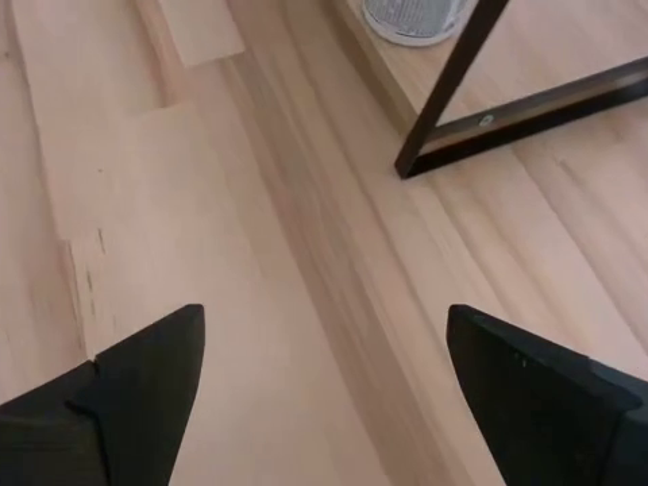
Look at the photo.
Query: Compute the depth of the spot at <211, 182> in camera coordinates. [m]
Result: about 0.239 meters
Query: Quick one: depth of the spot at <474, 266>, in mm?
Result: about 235 millimeters
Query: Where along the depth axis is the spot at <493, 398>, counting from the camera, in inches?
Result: about 3.5 inches
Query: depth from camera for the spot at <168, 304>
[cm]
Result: about 21.1 centimeters
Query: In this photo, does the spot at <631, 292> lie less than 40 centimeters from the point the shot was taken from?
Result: yes
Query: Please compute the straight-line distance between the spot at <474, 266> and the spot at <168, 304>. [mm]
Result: about 158 millimeters
